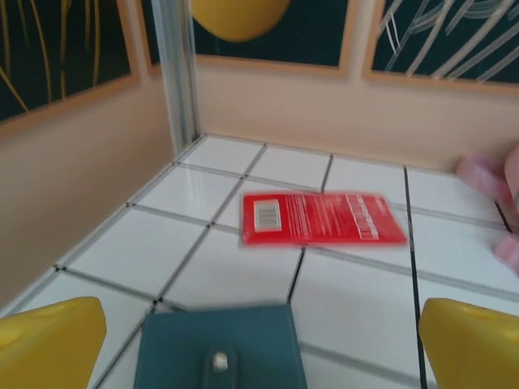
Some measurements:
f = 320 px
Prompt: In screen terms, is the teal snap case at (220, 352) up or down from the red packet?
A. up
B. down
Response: B.

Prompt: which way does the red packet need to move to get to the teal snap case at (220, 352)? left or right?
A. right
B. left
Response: B.

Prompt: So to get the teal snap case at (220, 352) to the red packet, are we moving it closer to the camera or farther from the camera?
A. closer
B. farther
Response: B.

